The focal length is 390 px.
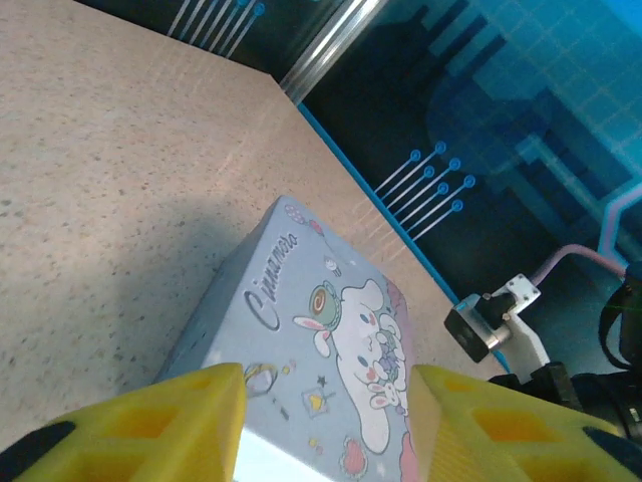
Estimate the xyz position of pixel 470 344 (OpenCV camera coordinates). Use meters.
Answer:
(0.116, 0.081, 0.300)

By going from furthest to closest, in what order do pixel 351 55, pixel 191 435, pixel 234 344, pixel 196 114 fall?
pixel 351 55, pixel 196 114, pixel 234 344, pixel 191 435

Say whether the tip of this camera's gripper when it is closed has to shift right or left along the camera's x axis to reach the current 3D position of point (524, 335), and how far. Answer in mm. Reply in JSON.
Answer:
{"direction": "right", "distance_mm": 140}

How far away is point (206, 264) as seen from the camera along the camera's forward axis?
29.0 cm

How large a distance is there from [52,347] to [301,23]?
62.6cm

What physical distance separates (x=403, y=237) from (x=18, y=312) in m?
0.579

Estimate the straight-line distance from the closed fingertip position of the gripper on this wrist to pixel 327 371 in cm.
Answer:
10.4

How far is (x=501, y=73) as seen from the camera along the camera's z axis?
0.595 metres

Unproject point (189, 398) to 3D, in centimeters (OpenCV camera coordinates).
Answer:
(-2.5, 2.9, 7.3)

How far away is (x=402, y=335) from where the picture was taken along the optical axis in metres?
0.267

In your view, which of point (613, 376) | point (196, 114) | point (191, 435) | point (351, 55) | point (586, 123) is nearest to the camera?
point (191, 435)

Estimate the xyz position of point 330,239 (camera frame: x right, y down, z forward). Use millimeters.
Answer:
(7, -1, 282)

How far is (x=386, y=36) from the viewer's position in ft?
2.201

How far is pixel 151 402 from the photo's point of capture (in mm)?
71

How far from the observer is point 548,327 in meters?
0.607

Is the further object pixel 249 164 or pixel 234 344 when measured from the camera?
pixel 249 164

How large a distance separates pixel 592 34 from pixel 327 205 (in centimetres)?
43.8

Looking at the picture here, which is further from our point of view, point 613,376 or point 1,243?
point 613,376

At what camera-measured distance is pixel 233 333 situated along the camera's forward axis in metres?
0.166

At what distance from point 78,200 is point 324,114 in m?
0.572

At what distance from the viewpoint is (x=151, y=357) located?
0.706 feet

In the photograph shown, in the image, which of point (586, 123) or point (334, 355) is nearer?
point (334, 355)

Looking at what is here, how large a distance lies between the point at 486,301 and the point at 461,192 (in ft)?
1.305

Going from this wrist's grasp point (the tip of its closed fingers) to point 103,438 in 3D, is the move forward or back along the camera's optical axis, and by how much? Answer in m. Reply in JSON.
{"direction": "back", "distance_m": 0.033}

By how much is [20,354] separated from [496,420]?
196 millimetres

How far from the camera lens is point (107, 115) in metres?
0.318

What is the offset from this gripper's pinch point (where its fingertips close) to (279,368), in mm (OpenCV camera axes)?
(-20, 22, 79)
